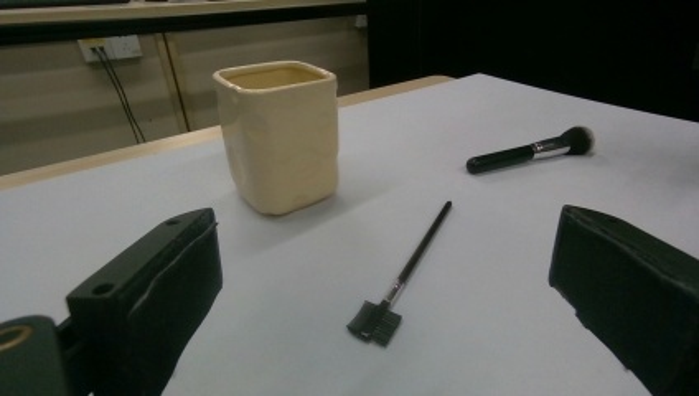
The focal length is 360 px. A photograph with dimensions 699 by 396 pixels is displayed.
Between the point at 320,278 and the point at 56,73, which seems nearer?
the point at 320,278

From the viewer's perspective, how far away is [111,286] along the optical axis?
0.193 feet

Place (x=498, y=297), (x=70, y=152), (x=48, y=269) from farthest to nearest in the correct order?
1. (x=70, y=152)
2. (x=48, y=269)
3. (x=498, y=297)

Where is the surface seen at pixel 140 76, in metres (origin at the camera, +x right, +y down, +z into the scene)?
(-0.742, -0.430, 1.258)

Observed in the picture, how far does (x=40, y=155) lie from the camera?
3.796 feet

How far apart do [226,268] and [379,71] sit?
1403 mm

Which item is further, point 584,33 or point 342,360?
point 584,33

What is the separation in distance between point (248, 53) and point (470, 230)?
4.784 ft

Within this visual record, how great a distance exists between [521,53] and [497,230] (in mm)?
1064

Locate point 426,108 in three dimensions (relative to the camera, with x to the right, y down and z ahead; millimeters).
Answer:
(114, -135, 538)

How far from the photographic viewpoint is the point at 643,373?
65 millimetres

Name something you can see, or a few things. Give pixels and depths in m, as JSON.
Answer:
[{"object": "cream square cup", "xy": [281, 134], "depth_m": 0.263}, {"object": "wall socket", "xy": [109, 50], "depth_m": 1.157}, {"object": "thin black comb-tipped brush", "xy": [406, 274], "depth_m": 0.246}]

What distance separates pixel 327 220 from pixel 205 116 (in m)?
1.365

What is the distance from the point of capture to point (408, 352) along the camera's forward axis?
0.199 meters

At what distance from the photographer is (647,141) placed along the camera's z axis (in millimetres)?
433

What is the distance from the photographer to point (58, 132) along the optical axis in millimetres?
1165

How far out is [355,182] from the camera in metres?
0.356

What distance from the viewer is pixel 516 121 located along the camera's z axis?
1.618ft
